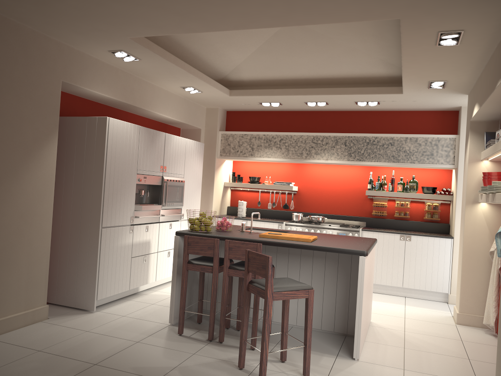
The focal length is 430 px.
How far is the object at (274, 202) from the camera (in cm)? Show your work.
Edge pixels: (274, 191), (274, 207)
Physical span ≈ 31.5 cm
Span in pixels = 207 − 191 = 16 px
Distance = focal length × physical span / span in pixels = 430 × 31.5 / 16 = 846.6 cm
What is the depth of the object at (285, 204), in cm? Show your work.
Edge pixels: (286, 192), (288, 209)
Physical span ≈ 31.6 cm
Span in pixels = √((288 − 286)² + (209 − 192)²) = 17 px
Distance = focal length × physical span / span in pixels = 430 × 31.6 / 17 = 799.3 cm
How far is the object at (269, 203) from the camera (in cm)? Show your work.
Edge pixels: (270, 190), (270, 209)
Physical span ≈ 36.0 cm
Span in pixels = 209 − 190 = 19 px
Distance = focal length × physical span / span in pixels = 430 × 36.0 / 19 = 814.7 cm
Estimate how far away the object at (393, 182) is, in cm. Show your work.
Edge pixels: (393, 170), (392, 191)
Physical span ≈ 36.6 cm
Span in pixels = √((393 − 392)² + (191 − 170)²) = 21 px
Distance = focal length × physical span / span in pixels = 430 × 36.6 / 21 = 749.4 cm
